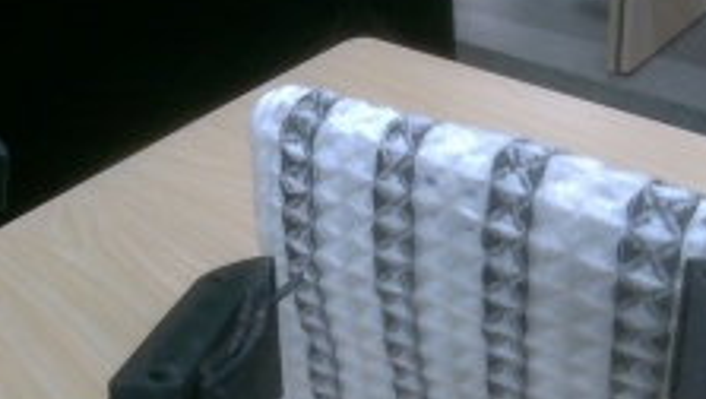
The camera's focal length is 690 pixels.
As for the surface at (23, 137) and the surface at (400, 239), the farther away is the surface at (23, 137).
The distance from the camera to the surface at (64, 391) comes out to 40.3 cm.
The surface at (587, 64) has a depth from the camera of 187.5 cm.
